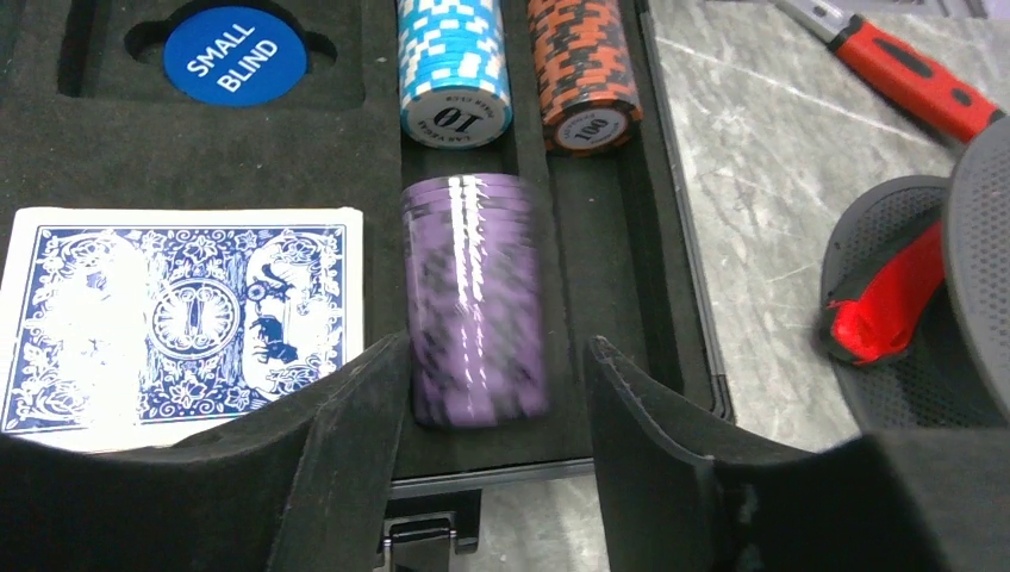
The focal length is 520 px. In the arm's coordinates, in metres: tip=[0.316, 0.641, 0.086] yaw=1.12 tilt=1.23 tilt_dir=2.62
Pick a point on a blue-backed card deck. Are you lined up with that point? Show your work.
Blue-backed card deck: pixel (180, 315)
Spot straight below the gripper: (494, 348)
Offset right in the picture ≈ -0.086 m
Offset up in the picture ≈ 0.005 m
Picture right, in the arm's axes = (cos(yaw), sin(yaw)) = (cos(1.12), sin(1.12)) = (0.436, 0.900)
Picture up, in the arm's axes = (-sin(yaw), cos(yaw)) = (-0.900, 0.436)
Move = offset right * picture right + offset up * picture up = -0.086 * (0.436, 0.900) + 0.005 * (-0.900, 0.436) = (-0.042, -0.075) m
Target = tip + move = (0.316, 0.641) + (-0.042, -0.075) = (0.274, 0.566) m
Distance to move = sqrt((-0.042)^2 + (-0.075)^2) = 0.086 m
Lined up (within 0.02 m)? 0.086 >= 0.02, so no
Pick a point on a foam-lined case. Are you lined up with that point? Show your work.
Foam-lined case: pixel (73, 156)
Spot straight below the gripper: (494, 348)
Offset right in the picture ≈ -0.125 m
Offset up in the picture ≈ 0.053 m
Picture right, in the arm's axes = (cos(yaw), sin(yaw)) = (cos(1.12), sin(1.12)) = (0.436, 0.900)
Picture up, in the arm's axes = (-sin(yaw), cos(yaw)) = (-0.900, 0.436)
Move = offset right * picture right + offset up * picture up = -0.125 * (0.436, 0.900) + 0.053 * (-0.900, 0.436) = (-0.102, -0.089) m
Target = tip + move = (0.316, 0.641) + (-0.102, -0.089) = (0.214, 0.552) m
Distance to move = sqrt((-0.102)^2 + (-0.089)^2) = 0.135 m
Lined up (within 0.02 m)? 0.135 >= 0.02, so no
